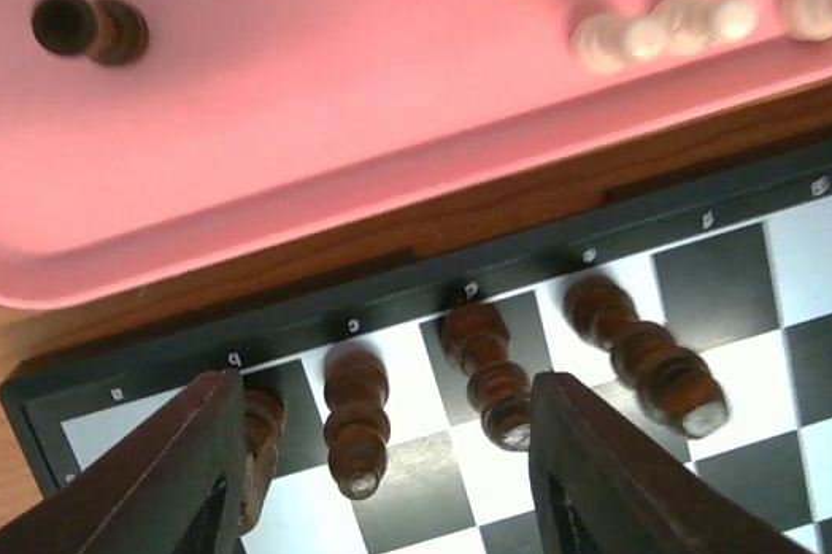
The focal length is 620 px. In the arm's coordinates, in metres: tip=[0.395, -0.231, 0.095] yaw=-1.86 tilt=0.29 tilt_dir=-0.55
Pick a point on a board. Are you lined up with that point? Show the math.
Board: at (766, 262)
Going straight down, the gripper lands at: (369, 284)
Error right in the image ≈ 0.105 m
Error up in the image ≈ 0.004 m
Image right, in the arm's axes = (cos(yaw), sin(yaw)) = (cos(-1.86), sin(-1.86)) = (-0.285, -0.958)
Image up, in the arm's axes = (-sin(yaw), cos(yaw)) = (0.958, -0.285)
Move = error right × image right + error up × image up = 0.105 × (-0.285, -0.958) + 0.004 × (0.958, -0.285) = (-0.026, -0.102) m
Goal = tip + move = (0.395, -0.231) + (-0.026, -0.102) = (0.369, -0.333) m
Length of the move = √((-0.026)² + (-0.102)²) = 0.105 m
Lined up (within 0.02 m)? 0.105 ≥ 0.02, so no
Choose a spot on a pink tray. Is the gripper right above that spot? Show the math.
Pink tray: at (335, 75)
Going straight down, the gripper lands at: (369, 284)
Error right in the image ≈ -0.008 m
Error up in the image ≈ 0.053 m
Image right, in the arm's axes = (cos(yaw), sin(yaw)) = (cos(-1.86), sin(-1.86)) = (-0.285, -0.958)
Image up, in the arm's axes = (-sin(yaw), cos(yaw)) = (0.958, -0.285)
Move = error right × image right + error up × image up = -0.008 × (-0.285, -0.958) + 0.053 × (0.958, -0.285) = (0.053, -0.007) m
Goal = tip + move = (0.395, -0.231) + (0.053, -0.007) = (0.448, -0.238) m
Length of the move = √(0.053² + (-0.007)²) = 0.053 m
Lined up (within 0.02 m)? 0.053 ≥ 0.02, so no
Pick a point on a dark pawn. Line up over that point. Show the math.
Dark pawn: at (473, 334)
Going straight down, the gripper lands at: (369, 284)
Error right in the image ≈ 0.024 m
Error up in the image ≈ -0.008 m
Image right, in the arm's axes = (cos(yaw), sin(yaw)) = (cos(-1.86), sin(-1.86)) = (-0.285, -0.958)
Image up, in the arm's axes = (-sin(yaw), cos(yaw)) = (0.958, -0.285)
Move = error right × image right + error up × image up = 0.024 × (-0.285, -0.958) + (-0.008) × (0.958, -0.285) = (-0.015, -0.021) m
Goal = tip + move = (0.395, -0.231) + (-0.015, -0.021) = (0.380, -0.252) m
Length of the move = √((-0.015)² + (-0.021)²) = 0.026 m
Lined up before moving (within 0.02 m)? 0.026 ≥ 0.02, so no
